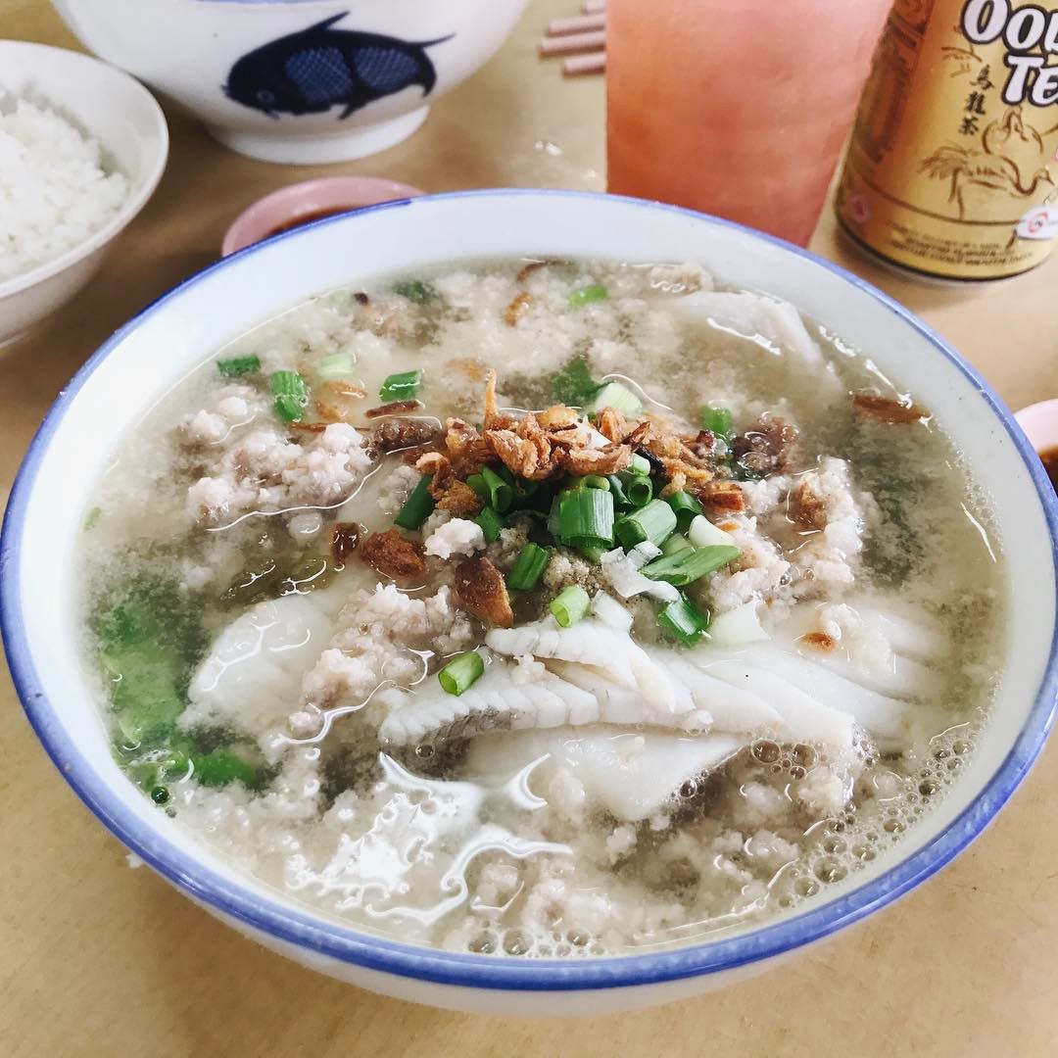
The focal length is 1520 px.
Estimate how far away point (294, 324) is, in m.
0.390
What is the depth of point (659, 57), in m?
0.405
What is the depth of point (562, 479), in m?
0.333
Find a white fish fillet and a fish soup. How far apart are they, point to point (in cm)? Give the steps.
White fish fillet: at (611, 763), depth: about 30.8 cm
Fish soup: at (546, 609), depth: about 32.7 cm
Gap in the image plane: about 3.3 cm
Depth gap = 32.7 - 30.8 = 1.9 cm
Distance = sqrt(gap in the image plane^2 + depth gap^2) = sqrt(3.3^2 + 1.9^2) = 3.8 cm
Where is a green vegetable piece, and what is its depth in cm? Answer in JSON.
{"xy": [690, 564], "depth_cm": 32.7}
